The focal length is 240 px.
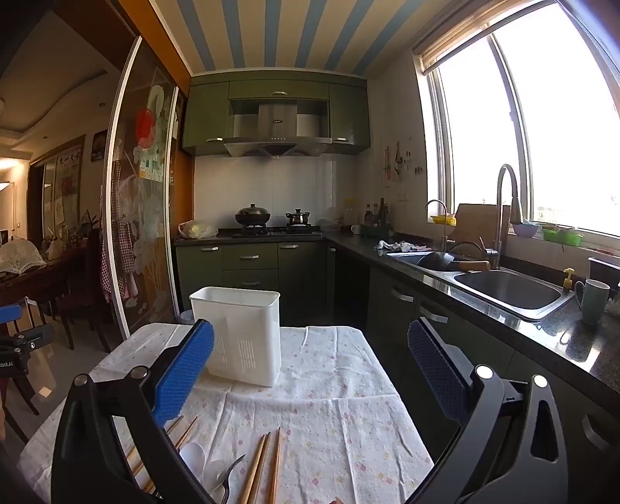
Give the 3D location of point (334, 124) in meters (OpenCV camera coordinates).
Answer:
(0.249, -1.219, 1.972)

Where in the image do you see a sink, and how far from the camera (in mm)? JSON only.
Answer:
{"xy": [508, 292], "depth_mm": 683}

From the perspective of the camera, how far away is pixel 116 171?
92.0 cm

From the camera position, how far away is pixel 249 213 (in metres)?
1.99

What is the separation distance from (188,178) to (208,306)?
2236 millimetres

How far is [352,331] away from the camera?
0.57 meters

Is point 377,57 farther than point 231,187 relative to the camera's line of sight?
No

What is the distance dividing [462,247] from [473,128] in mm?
788

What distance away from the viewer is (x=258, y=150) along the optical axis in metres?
2.07

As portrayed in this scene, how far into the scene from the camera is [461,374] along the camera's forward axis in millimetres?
62

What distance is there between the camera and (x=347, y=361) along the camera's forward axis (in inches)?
17.13

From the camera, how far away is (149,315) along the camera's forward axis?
4.331ft

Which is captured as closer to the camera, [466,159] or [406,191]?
[466,159]

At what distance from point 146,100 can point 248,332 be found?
5.540 feet

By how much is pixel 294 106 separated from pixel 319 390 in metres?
2.30

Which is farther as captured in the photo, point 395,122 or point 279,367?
point 395,122

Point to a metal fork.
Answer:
[226,482]

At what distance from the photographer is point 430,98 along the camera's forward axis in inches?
51.14

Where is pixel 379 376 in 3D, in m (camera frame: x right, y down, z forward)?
(0.131, 0.220, 0.383)

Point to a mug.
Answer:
(591,300)
